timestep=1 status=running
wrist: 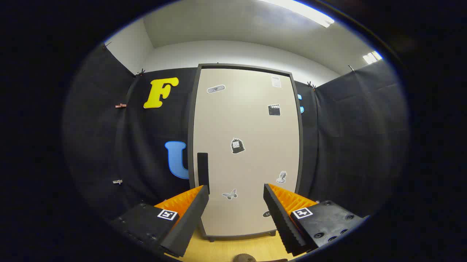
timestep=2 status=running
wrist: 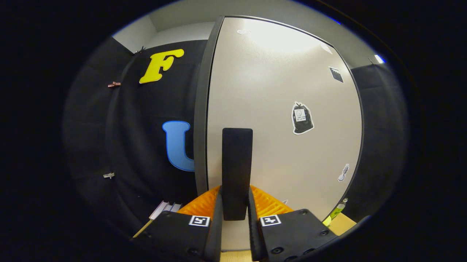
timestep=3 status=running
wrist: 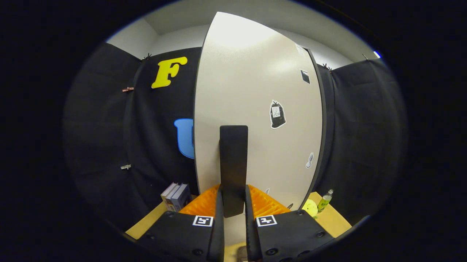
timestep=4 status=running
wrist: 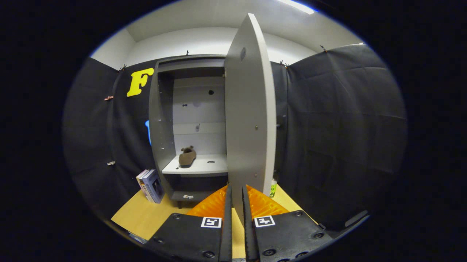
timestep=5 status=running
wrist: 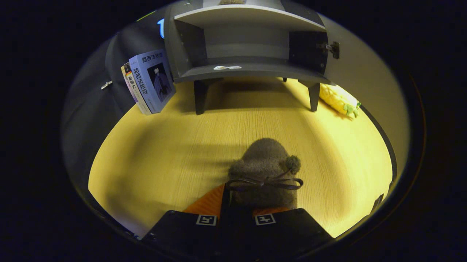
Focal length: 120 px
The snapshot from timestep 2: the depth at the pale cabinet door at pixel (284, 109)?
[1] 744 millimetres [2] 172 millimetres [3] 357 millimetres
2
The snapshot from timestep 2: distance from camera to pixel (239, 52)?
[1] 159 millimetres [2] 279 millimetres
1
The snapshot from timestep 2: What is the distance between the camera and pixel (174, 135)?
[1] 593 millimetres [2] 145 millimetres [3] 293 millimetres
1
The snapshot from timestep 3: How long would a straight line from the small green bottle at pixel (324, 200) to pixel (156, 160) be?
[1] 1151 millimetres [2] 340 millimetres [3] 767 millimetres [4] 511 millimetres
1
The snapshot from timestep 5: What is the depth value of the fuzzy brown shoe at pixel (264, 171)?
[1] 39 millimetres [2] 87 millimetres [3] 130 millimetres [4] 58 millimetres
3
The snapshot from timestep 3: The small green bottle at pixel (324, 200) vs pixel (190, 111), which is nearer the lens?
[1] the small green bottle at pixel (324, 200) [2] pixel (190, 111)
1
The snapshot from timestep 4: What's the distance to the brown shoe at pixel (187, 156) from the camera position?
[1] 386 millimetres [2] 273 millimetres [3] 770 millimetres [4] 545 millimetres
4
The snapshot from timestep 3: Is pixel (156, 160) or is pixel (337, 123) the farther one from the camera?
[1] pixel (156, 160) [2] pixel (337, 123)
2
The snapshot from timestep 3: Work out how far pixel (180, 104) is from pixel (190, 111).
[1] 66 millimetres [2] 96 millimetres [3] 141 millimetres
2
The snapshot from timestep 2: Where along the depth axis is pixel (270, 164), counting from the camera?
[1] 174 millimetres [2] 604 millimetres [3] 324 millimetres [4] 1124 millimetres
1
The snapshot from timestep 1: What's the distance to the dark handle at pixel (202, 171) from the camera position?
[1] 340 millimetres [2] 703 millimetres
1
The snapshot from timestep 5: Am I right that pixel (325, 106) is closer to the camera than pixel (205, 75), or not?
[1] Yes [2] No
2
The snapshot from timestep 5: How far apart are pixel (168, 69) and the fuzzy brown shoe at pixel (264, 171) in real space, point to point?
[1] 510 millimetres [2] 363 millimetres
1
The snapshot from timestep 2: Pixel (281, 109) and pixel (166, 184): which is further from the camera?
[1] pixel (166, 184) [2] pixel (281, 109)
1
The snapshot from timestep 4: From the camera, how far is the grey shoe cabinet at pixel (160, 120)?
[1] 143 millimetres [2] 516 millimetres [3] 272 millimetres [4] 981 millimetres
2
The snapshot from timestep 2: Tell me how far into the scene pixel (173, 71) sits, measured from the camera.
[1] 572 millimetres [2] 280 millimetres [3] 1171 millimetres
1
